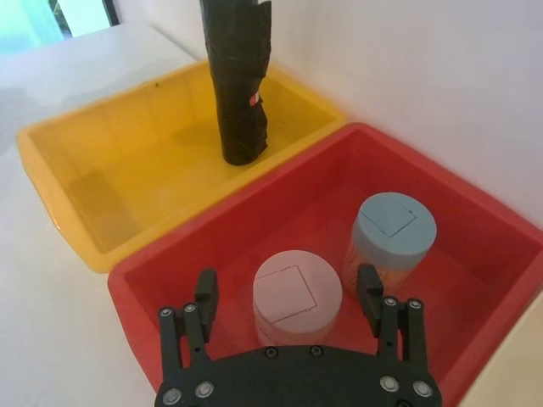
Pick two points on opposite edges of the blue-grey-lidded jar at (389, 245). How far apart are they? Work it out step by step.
Physical size ≈ 4.3 cm
Edge pixels: (352, 237), (425, 254)
Apparent size = √((425 − 352)² + (254 − 237)²) = 75 px
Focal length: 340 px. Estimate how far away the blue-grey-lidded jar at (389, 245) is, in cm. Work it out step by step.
Distance from the camera = focal length × physical size / apparent size = 340 × 4.3 / 75 = 19.5 cm
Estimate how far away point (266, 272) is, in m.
0.180
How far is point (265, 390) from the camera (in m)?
0.097
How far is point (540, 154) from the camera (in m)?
0.192
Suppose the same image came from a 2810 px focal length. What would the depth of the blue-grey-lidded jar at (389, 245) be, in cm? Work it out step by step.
Distance from the camera = focal length × physical size / apparent size = 2810 × 4.3 / 75 = 161.1 cm
